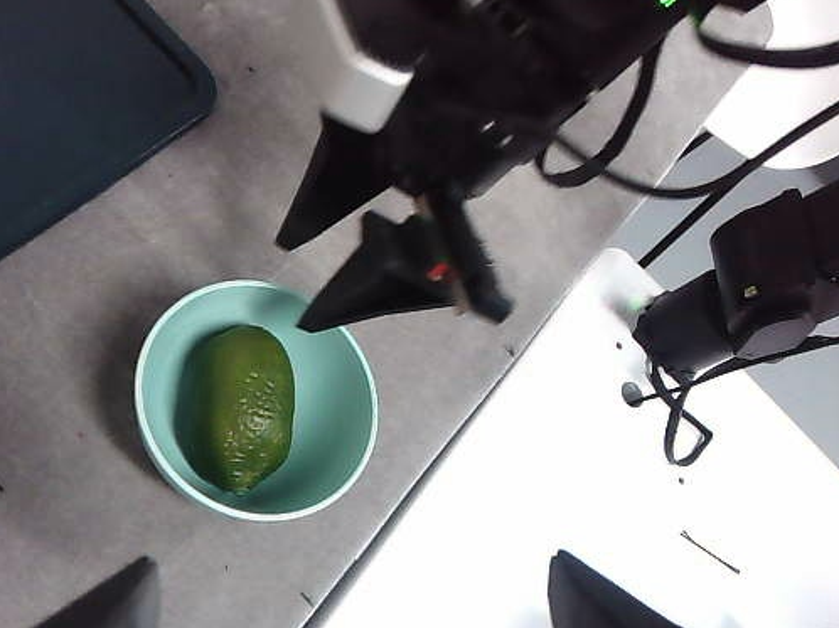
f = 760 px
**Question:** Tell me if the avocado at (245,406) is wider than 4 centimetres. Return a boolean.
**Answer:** True

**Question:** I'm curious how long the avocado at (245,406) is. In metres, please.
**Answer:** 0.084

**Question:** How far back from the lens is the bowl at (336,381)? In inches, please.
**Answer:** 16.1

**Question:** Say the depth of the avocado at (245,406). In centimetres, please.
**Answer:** 36.5

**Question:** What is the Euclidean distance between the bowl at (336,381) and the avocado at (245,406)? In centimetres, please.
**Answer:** 6.2

